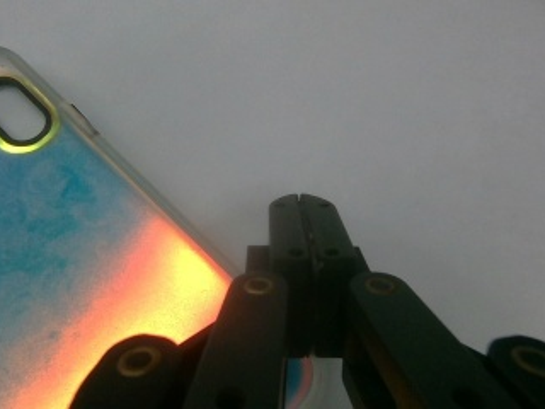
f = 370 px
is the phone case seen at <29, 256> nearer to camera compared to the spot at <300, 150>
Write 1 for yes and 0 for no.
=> 1
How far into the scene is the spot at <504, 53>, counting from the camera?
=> About 153 mm.
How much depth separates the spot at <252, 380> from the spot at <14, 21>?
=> About 85 mm.
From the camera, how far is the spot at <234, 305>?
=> About 64 mm.
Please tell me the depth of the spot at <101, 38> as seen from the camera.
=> About 135 mm.
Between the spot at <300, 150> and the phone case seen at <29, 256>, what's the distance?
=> About 83 mm.
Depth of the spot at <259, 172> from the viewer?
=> About 120 mm.
